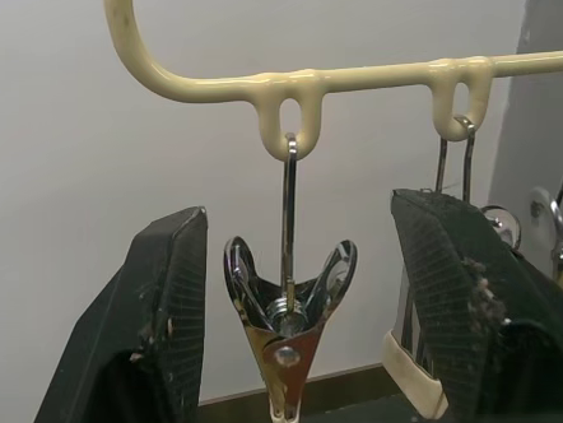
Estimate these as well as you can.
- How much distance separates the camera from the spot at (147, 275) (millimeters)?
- 74 millimeters.
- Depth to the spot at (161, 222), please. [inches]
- 3.6 inches.
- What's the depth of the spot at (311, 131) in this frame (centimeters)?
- 14.9 centimeters.
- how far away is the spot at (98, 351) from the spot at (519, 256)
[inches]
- 2.4 inches.
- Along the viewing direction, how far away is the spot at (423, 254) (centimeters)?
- 9.0 centimeters.
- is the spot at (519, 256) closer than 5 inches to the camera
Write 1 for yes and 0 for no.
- 1
